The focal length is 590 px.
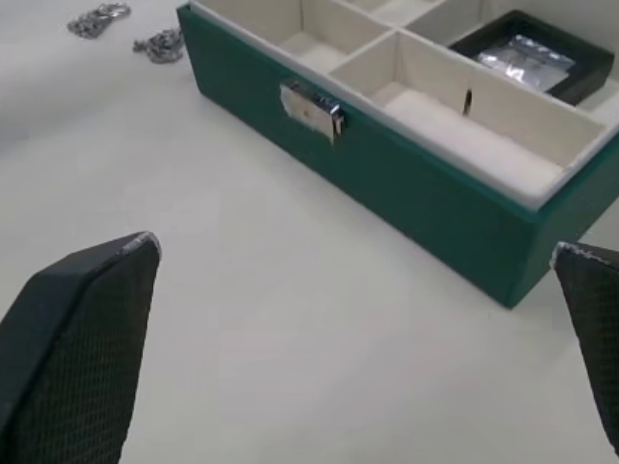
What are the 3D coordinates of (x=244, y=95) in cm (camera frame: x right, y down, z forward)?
(-3.5, -7.4, 31.3)

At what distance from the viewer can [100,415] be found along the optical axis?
2.98 inches

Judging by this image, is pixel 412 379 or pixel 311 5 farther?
pixel 311 5

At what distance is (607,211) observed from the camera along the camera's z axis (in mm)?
263

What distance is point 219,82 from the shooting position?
32.6cm

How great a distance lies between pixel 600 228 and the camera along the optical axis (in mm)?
258

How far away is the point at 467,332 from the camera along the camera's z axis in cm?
23.3

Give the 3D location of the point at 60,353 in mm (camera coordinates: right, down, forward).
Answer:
(-28, 13, 65)

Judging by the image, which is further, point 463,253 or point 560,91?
point 560,91

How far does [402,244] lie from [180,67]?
203mm

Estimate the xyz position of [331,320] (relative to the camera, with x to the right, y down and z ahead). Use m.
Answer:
(0.009, 0.037, 0.243)

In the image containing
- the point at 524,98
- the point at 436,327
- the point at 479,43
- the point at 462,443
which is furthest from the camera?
the point at 479,43

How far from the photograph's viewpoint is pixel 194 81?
365 mm

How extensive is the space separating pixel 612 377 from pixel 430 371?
0.14m

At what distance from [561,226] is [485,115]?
0.10 metres

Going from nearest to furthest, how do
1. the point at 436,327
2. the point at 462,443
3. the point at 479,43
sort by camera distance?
the point at 462,443 → the point at 436,327 → the point at 479,43

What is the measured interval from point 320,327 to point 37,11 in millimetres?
365

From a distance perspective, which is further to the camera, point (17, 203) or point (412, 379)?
point (17, 203)

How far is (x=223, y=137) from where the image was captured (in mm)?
326

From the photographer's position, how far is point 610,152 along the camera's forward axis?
0.22 m

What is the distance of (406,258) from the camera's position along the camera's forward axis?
0.26 m

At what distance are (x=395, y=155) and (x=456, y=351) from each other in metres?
0.08

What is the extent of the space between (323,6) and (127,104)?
13.5 cm
